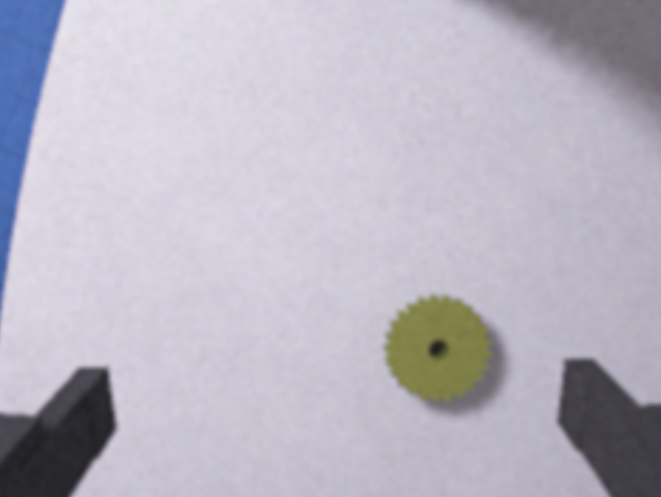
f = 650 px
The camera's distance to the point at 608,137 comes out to 10.8 inches.
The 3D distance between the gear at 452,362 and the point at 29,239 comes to 7.9 inches.
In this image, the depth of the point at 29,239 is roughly 11.2 inches.
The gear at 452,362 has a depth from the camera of 10.2 inches.
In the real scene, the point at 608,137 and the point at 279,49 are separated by 6.1 inches, point to point.
